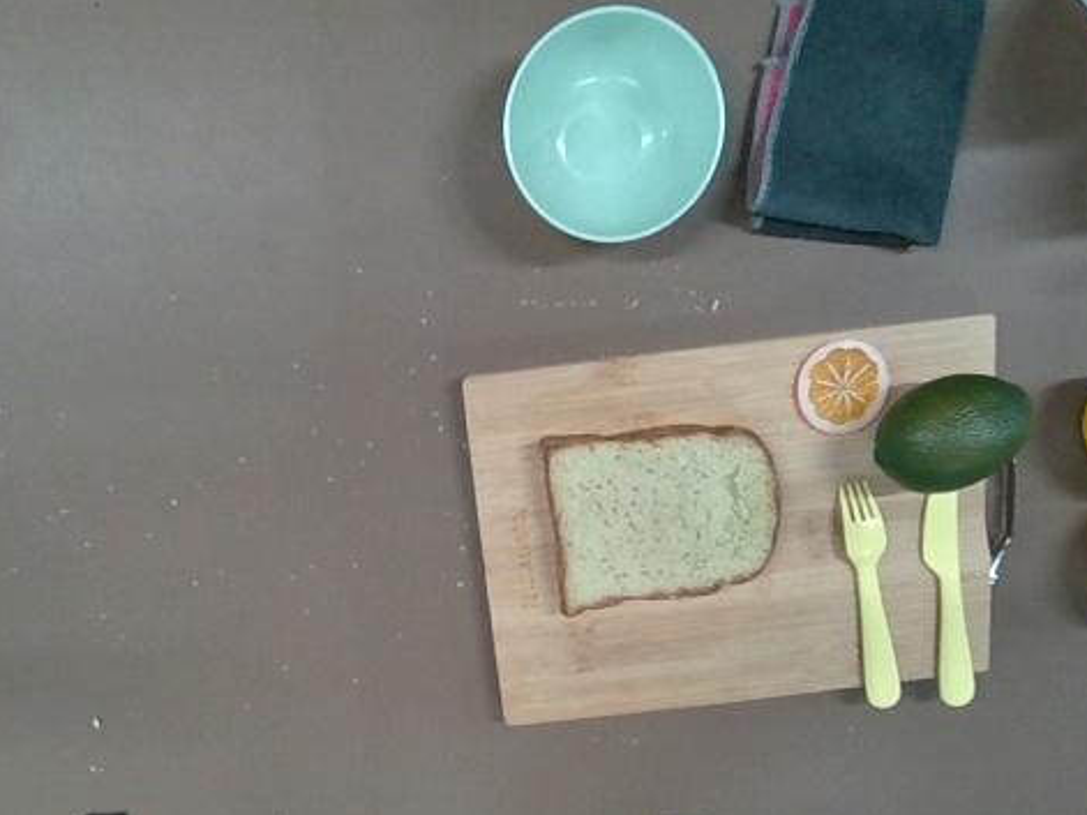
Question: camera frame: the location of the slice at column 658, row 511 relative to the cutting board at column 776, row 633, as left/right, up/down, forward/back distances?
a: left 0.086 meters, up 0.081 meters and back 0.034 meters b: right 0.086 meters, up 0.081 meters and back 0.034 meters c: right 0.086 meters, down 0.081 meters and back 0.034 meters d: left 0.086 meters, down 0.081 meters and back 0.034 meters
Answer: a

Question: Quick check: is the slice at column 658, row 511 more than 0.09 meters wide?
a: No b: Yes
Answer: b

